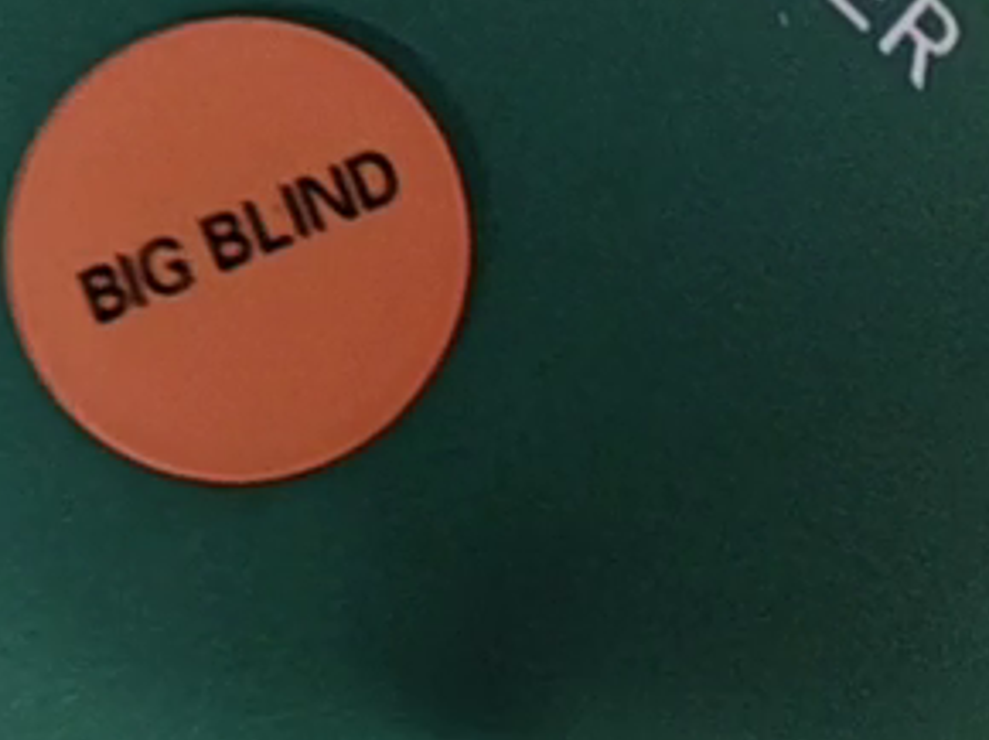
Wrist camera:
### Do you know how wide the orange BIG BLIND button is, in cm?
Around 4.9 centimetres across.

